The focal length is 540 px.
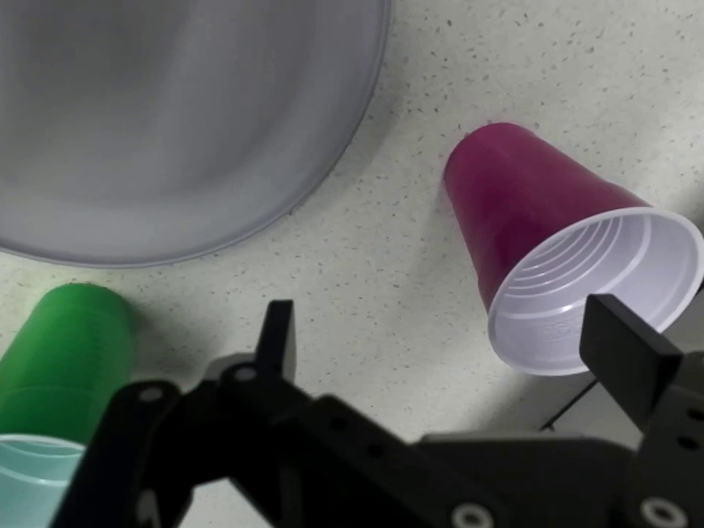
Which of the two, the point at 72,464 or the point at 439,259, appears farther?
the point at 439,259

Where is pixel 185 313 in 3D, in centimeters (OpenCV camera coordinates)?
(-10.6, 3.2, 34.0)

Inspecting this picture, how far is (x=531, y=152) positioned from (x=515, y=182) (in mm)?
27

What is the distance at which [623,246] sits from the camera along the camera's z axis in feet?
0.810

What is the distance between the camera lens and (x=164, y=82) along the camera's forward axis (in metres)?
0.247

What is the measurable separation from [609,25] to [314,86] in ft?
0.489

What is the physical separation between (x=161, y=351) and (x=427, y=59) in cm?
24.5

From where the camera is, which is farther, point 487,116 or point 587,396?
point 587,396

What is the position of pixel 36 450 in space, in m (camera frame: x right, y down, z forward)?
(-0.167, 0.099, 0.280)

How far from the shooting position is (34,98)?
0.244 m

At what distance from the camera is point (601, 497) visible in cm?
8.4

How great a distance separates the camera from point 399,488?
7.6cm

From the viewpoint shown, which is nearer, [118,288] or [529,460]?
[529,460]

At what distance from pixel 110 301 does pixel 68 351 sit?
5.0cm

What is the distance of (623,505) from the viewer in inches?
2.91

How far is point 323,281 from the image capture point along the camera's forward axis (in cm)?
34.2

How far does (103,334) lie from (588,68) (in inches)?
11.41

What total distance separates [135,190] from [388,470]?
23.8cm

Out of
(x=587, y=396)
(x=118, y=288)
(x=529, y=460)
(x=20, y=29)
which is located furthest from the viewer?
(x=587, y=396)

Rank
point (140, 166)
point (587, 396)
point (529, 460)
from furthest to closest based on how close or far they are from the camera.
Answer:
1. point (587, 396)
2. point (140, 166)
3. point (529, 460)

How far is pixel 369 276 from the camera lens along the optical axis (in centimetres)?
34.5

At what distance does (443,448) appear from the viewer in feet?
0.316

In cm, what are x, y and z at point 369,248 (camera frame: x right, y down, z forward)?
(1.0, -0.9, 33.1)
